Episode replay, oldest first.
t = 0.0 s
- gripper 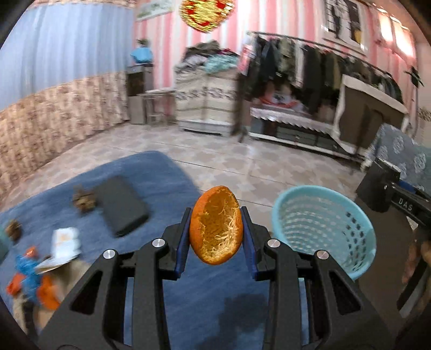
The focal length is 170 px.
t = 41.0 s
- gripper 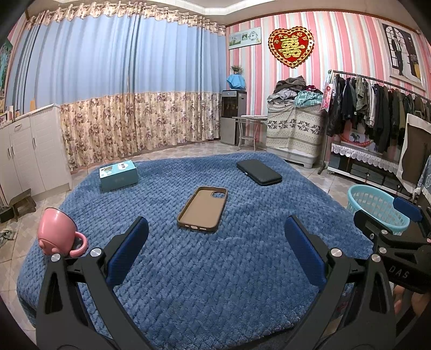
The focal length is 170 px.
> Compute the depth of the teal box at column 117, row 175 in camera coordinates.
39.7cm.
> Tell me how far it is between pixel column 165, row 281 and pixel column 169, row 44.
303.8cm.
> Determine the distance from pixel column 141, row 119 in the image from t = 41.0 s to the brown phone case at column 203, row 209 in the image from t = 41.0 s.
242.1cm.
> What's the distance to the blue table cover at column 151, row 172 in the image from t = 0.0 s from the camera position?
37.3cm.
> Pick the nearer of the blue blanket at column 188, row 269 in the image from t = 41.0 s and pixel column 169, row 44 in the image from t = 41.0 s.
The blue blanket at column 188, row 269 in the image from t = 41.0 s.
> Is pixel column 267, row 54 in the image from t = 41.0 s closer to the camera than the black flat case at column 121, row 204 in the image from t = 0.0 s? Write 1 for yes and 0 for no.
0
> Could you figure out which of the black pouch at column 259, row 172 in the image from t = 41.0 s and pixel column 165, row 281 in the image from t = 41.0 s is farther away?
The black pouch at column 259, row 172 in the image from t = 41.0 s.
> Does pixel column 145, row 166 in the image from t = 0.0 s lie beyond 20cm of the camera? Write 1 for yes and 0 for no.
1
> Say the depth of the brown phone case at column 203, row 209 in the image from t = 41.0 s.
33.6cm.
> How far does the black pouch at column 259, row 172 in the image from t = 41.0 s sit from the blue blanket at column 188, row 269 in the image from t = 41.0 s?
35.5cm.
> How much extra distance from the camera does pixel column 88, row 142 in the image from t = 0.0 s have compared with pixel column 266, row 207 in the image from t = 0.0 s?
93.2cm.
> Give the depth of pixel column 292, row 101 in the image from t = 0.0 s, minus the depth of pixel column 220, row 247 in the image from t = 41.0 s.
169.1cm.
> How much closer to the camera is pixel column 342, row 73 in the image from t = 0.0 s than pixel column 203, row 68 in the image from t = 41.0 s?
149.9cm.
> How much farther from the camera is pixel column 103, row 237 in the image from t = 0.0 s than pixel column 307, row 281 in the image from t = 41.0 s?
4.9cm.
